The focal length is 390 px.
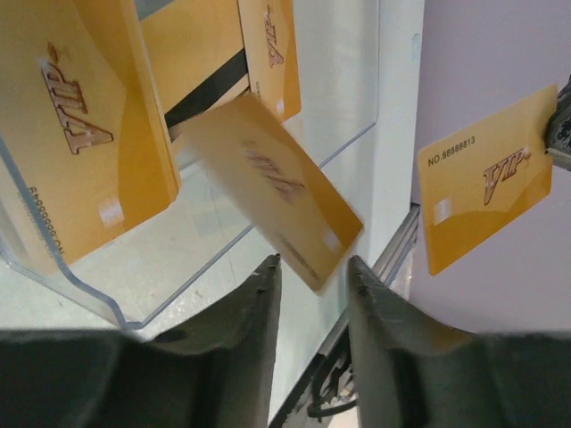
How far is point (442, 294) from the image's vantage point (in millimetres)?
755

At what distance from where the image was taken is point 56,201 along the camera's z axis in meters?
0.129

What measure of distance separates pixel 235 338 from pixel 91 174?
0.094 metres

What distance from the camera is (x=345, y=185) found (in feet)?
1.259

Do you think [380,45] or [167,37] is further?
[380,45]

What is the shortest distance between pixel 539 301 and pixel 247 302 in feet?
2.438

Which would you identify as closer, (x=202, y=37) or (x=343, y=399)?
(x=202, y=37)

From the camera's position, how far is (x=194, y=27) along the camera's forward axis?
0.178 metres

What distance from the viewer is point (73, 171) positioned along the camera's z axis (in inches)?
5.17

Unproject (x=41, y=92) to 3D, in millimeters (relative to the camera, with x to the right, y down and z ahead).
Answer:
(-72, -36, 119)

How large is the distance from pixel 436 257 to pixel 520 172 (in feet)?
0.189

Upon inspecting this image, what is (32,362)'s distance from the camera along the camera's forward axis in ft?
0.112

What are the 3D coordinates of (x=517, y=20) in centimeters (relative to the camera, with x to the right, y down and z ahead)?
(30.5, -25.5, 47.7)

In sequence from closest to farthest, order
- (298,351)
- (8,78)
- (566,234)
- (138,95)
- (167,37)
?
(8,78) < (138,95) < (167,37) < (298,351) < (566,234)

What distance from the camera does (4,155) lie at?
4.52 inches

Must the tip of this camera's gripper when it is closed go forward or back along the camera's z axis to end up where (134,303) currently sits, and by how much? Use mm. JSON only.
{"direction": "forward", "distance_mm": 41}

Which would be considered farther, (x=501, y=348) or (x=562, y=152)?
(x=562, y=152)

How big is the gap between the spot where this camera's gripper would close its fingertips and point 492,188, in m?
0.080

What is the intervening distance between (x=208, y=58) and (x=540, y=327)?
76.9cm

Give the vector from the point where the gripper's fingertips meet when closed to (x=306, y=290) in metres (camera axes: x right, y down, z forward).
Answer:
(0.009, 0.051, 0.206)

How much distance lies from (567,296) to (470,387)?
76.6 cm

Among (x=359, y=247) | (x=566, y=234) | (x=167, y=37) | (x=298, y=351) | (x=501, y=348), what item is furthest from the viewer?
(x=566, y=234)

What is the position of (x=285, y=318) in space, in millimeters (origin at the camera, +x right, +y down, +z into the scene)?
(1, 90, 330)

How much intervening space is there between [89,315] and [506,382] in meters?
0.176

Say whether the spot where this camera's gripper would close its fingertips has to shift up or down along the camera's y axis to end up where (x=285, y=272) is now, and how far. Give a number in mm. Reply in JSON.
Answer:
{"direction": "down", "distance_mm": 28}

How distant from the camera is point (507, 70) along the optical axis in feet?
1.676

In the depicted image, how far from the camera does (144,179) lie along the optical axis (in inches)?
6.13
